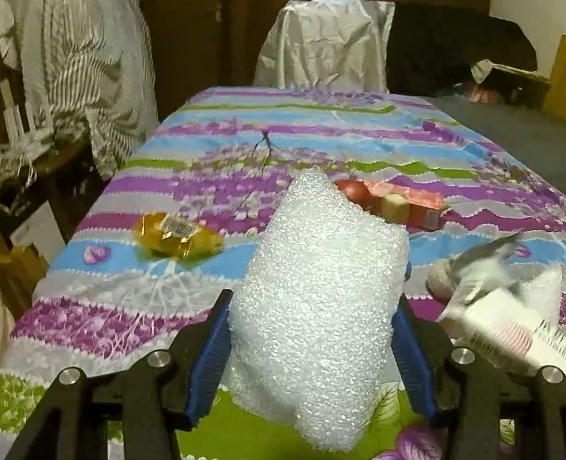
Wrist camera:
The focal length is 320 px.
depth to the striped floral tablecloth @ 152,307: 300 mm
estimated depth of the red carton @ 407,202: 411 mm
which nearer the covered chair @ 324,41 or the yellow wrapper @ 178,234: the yellow wrapper
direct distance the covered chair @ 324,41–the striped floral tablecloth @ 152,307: 1530 mm
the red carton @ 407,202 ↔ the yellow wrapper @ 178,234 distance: 297 mm
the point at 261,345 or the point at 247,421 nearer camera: the point at 261,345
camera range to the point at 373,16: 1409 mm
